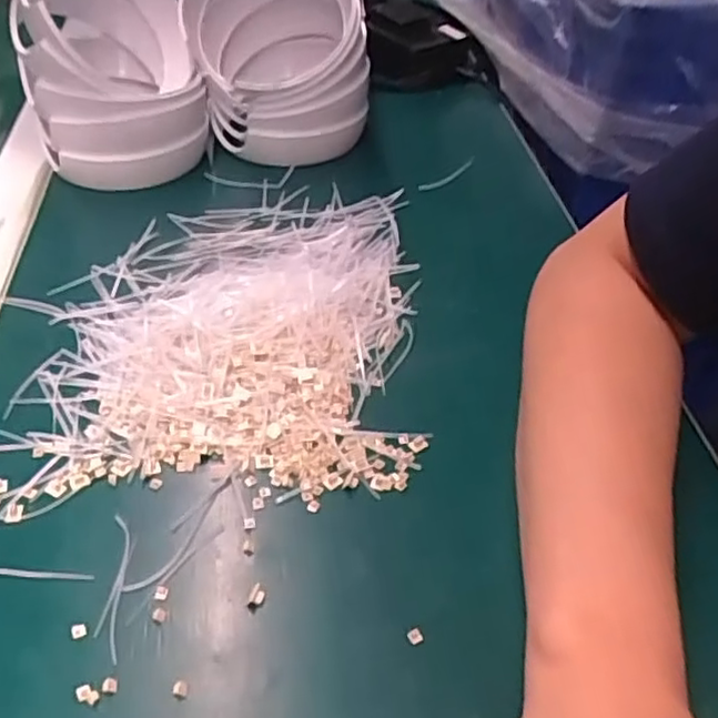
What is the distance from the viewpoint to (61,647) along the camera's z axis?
26.0 centimetres

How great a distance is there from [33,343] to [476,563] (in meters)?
0.25

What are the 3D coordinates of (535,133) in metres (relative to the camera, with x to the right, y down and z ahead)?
(0.145, -0.185, 0.616)

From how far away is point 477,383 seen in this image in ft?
1.22

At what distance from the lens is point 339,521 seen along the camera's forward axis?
12.16 inches

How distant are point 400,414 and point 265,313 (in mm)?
91

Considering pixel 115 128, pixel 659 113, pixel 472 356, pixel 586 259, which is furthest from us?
pixel 659 113

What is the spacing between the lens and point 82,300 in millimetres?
407

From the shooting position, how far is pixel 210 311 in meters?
0.39

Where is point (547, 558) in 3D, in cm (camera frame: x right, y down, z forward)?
(6.7, 7.1, 26.3)

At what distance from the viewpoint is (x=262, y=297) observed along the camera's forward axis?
1.295 ft

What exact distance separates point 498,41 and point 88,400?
51.4cm

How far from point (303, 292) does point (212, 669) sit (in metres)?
0.20

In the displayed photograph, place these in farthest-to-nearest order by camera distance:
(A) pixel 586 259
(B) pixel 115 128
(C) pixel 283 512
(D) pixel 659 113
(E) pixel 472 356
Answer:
(D) pixel 659 113, (B) pixel 115 128, (E) pixel 472 356, (A) pixel 586 259, (C) pixel 283 512

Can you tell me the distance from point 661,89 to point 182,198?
0.34m

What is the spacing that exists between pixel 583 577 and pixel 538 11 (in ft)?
1.63

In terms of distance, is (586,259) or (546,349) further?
(586,259)

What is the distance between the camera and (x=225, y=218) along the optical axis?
47.7 cm

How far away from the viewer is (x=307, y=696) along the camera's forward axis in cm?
25.1

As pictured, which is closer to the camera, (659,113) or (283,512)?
(283,512)

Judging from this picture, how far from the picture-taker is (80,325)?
1.280ft

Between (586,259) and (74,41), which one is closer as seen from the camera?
(586,259)

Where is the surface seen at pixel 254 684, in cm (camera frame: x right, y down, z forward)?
(-3.6, 11.3, 25.4)
